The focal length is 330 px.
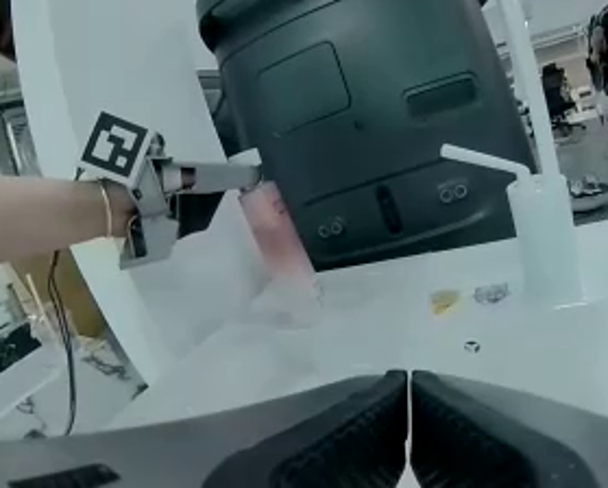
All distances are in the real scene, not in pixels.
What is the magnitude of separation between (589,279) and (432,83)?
387mm

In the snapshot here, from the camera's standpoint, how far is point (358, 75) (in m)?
0.499

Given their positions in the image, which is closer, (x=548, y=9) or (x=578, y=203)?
(x=578, y=203)

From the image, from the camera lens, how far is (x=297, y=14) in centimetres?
50.3

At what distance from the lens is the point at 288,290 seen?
442 millimetres

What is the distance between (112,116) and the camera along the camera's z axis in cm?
31.0

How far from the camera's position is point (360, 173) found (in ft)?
1.826

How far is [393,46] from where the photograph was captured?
465 millimetres

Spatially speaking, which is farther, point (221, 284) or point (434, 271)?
point (221, 284)

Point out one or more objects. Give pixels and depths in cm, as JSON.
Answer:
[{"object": "faucet", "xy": [539, 227], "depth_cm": 24.3}, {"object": "dark machine", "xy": [360, 79], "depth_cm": 50.0}, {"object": "bottle", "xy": [266, 240], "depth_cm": 42.0}]

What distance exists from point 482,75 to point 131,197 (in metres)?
0.526

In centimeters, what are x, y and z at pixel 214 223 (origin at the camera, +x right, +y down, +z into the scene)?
(-14.9, -3.3, 56.7)

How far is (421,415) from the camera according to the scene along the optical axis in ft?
0.310

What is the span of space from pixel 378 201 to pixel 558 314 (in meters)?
0.368

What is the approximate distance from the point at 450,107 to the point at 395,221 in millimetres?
219

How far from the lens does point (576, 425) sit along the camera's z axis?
0.191ft

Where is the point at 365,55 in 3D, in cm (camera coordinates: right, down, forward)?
(8.6, -31.0, 48.5)

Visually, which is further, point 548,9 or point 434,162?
point 548,9
